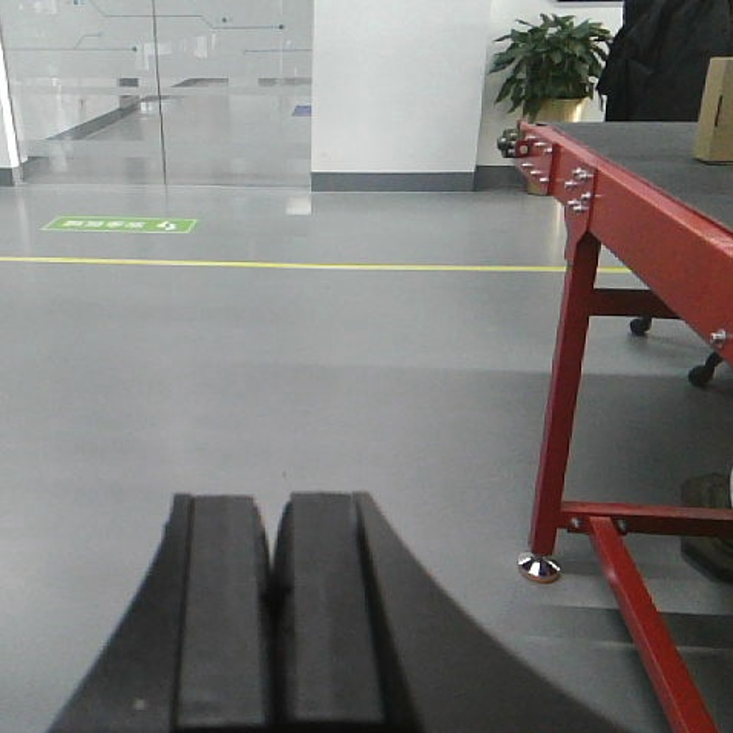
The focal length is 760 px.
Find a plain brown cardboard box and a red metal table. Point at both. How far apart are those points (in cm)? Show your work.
Plain brown cardboard box: at (730, 108), depth ≈ 115.7 cm
Red metal table: at (646, 230), depth ≈ 96.0 cm
Difference across the image ≈ 31.0 cm
Depth difference = 115.7 − 96.0 = 19.7 cm
Total distance = √(difference across the image² + depth difference²) = √(31.0² + 19.7²) = 36.7 cm
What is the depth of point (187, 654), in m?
0.085
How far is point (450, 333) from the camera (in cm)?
245.7
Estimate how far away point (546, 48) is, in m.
3.845
